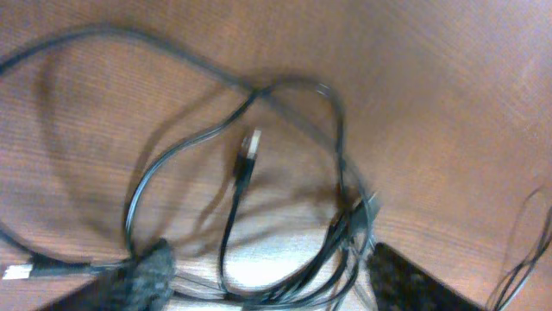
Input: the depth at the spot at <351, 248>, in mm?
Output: 217
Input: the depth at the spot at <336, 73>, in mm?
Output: 184
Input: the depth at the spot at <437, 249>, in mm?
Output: 274
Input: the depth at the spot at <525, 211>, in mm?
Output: 355
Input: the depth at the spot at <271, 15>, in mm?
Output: 157
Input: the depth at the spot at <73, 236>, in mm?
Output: 130
